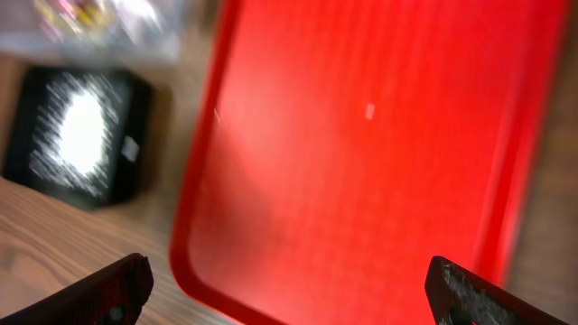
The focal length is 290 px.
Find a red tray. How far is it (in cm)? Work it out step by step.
Location: (362, 135)
Opposite edges: (188, 162), (529, 162)
Size in the image = 529 − 188 = 341 px
True size ≈ 31.2 cm
Depth = focal length × true size ÷ size in the image = 290 × 31.2 ÷ 341 = 26.5 cm
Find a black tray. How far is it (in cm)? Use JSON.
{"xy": [81, 135], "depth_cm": 43.5}
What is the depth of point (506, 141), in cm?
22.2
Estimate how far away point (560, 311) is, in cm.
20.3
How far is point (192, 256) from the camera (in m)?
0.331
